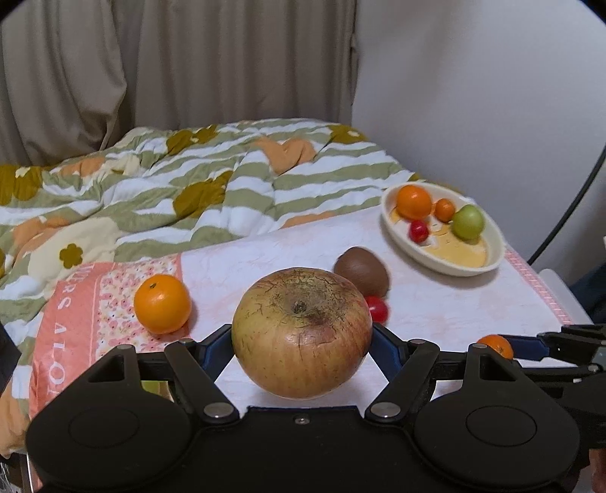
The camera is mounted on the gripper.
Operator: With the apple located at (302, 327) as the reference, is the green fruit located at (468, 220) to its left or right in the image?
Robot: right
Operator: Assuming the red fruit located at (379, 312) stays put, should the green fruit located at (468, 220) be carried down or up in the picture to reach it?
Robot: down
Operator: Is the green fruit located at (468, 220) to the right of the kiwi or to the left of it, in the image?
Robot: right
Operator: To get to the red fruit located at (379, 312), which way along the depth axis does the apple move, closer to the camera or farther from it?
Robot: farther
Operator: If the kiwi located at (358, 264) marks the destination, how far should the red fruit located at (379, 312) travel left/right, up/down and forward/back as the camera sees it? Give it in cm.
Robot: left by 1.7 cm, then up by 4.6 cm, then forward by 2.1 cm
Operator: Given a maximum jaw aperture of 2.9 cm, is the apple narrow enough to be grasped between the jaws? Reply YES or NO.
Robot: NO
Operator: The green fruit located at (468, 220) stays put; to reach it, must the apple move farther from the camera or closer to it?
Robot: farther
